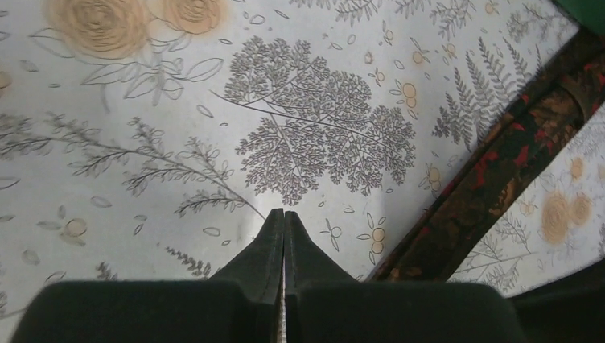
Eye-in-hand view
depth from camera for point (553, 138)
(in centimeters)
28.5
which is deeper point (397, 84) or point (6, 212)
point (397, 84)
Depth reading at point (184, 121), in centimeters?
16.3
